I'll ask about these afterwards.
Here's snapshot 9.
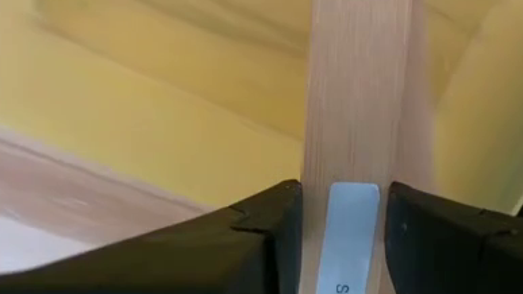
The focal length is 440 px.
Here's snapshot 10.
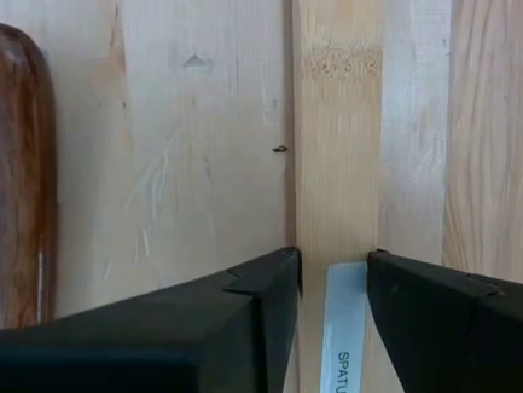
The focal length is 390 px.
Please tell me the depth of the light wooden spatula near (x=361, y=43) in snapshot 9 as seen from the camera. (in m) about 0.093m
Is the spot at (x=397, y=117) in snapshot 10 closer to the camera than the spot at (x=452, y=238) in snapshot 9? no
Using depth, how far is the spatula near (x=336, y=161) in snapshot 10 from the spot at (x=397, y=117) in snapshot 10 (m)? about 0.022m
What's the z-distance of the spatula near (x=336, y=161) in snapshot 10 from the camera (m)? about 0.100m
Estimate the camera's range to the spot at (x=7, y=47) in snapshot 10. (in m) about 0.092m
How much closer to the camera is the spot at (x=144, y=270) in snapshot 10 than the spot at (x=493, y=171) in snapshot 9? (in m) 0.084m
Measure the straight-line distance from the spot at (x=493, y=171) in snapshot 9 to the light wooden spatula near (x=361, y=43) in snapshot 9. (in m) about 0.136m
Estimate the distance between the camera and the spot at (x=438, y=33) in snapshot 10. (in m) about 0.101m
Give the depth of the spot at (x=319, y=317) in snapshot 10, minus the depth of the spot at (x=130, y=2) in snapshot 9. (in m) -0.068m
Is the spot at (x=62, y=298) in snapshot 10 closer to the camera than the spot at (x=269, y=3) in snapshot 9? yes
